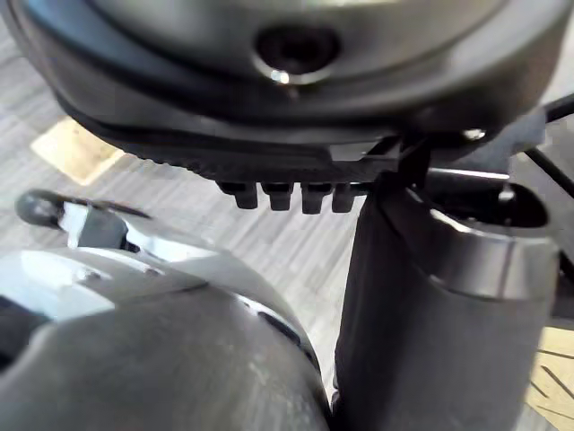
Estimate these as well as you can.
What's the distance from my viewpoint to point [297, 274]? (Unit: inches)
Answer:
Depth: 25.3 inches.
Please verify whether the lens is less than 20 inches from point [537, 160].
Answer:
No.
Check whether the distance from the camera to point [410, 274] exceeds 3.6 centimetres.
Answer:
Yes.
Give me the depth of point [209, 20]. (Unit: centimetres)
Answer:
Depth: 3.8 centimetres.
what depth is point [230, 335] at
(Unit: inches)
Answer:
Estimated at 3.2 inches.
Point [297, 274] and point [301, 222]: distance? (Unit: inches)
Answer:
Around 5.0 inches.
